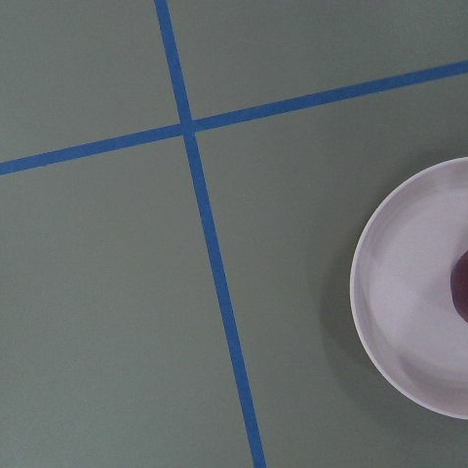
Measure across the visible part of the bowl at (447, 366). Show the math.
Actual size ≈ 18.4 cm
Edges: (429, 168), (429, 409)
Size in the image = 409 - 168 = 241 px
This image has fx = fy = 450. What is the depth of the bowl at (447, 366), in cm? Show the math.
Distance from the camera = focal length × actual size / size in the image = 450 × 18.4 / 241 = 34.4 cm
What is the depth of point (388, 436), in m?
0.37
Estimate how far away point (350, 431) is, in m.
0.37
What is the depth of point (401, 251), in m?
0.36
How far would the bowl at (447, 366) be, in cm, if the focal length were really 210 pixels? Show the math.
Distance from the camera = focal length × actual size / size in the image = 210 × 18.4 / 241 = 16.0 cm
